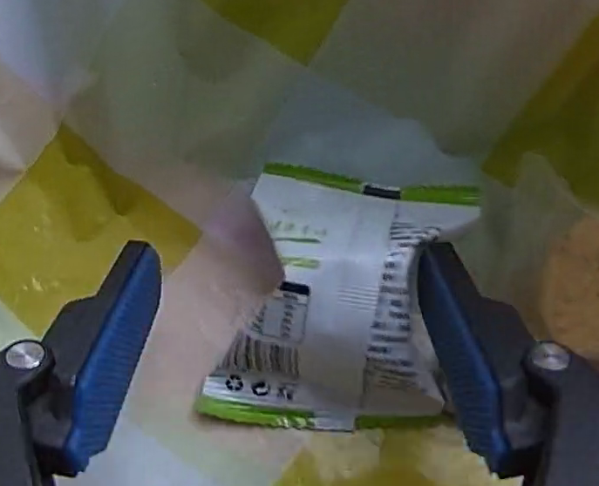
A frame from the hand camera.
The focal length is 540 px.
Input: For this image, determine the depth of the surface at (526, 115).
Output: About 4.7 in
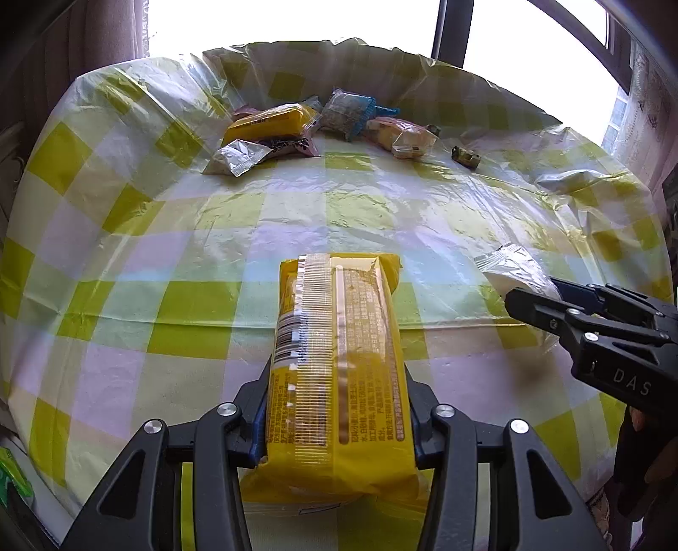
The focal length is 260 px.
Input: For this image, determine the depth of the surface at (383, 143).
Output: About 12.5 in
